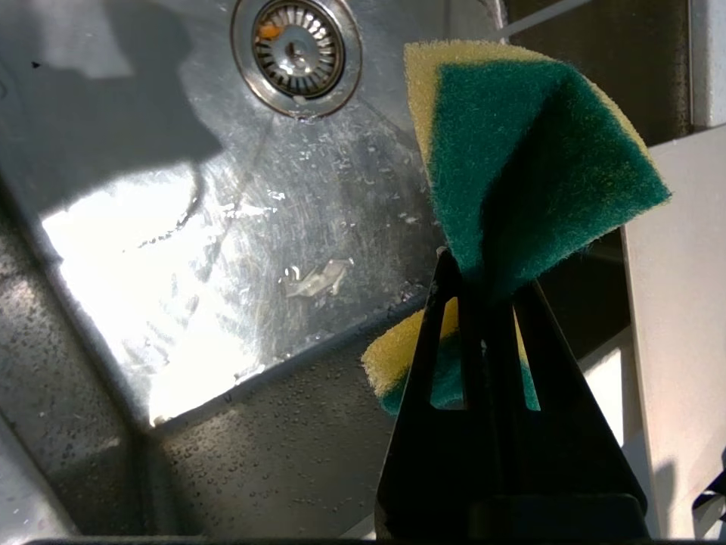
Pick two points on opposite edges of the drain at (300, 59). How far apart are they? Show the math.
True size: about 11.1 cm
Edge pixels: (235, 59), (360, 59)
Apparent size = 360 - 235 = 125 px
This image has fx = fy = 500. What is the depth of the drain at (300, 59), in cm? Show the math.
Depth = focal length * true size / apparent size = 500 * 11.1 / 125 = 44.4 cm
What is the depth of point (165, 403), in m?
0.408
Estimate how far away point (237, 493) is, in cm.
34.0
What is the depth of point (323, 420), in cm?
39.3
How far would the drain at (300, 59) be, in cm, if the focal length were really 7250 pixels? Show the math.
Depth = focal length * true size / apparent size = 7250 * 11.1 / 125 = 643.8 cm
